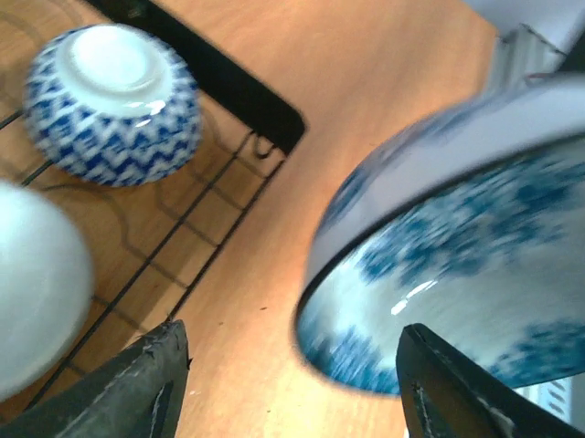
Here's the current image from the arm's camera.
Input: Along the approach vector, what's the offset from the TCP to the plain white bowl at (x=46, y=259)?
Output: I'd say 7.1 centimeters.
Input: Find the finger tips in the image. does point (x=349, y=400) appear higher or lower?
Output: Point (x=349, y=400) is lower in the image.
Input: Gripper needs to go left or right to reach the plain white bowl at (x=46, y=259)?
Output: Left for the plain white bowl at (x=46, y=259).
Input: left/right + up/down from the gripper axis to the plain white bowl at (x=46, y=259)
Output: You'd move 11.8 centimeters to the left and 2.1 centimeters down.
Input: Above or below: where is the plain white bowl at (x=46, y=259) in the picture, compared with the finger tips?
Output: The plain white bowl at (x=46, y=259) appears above the finger tips in the picture.
